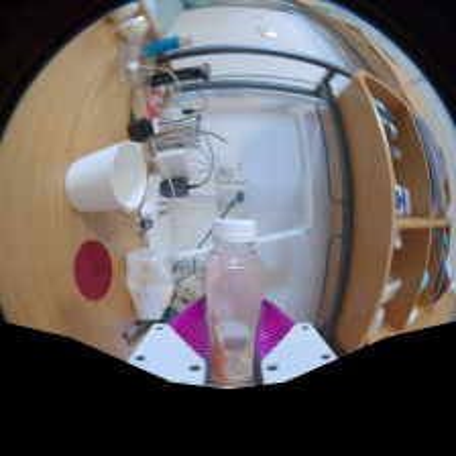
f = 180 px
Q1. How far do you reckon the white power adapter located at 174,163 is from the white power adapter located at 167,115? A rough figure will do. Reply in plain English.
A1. The straight-line distance between the white power adapter located at 174,163 and the white power adapter located at 167,115 is 0.15 m.

